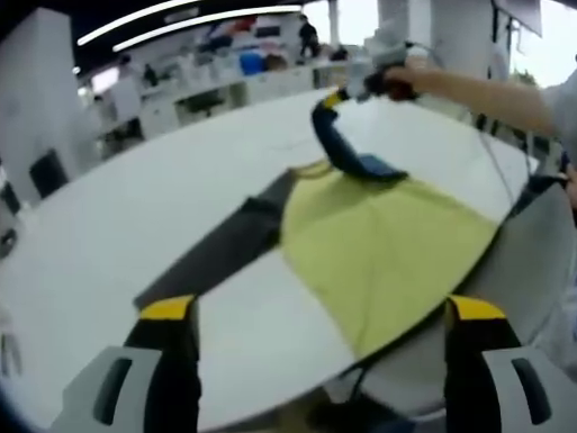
Okay, the blue sleeve at <340, 145> versus the white table at <119, 229>: which one's closer to the camera? The blue sleeve.
How far is the white table at <119, 229> located from the blue sleeve at <340, 145>? 573 millimetres.
What is the true 3D distance from point <136, 304> to the yellow garment at <385, 246>? 448 millimetres.
Let me know whether the yellow garment at <385, 246> is farther from the camera than 200 millimetres. True or false? True.
How far does the camera sit from point <389, 258>? 355 millimetres.
what is distance of point <216, 75> to the camera 2155 millimetres.
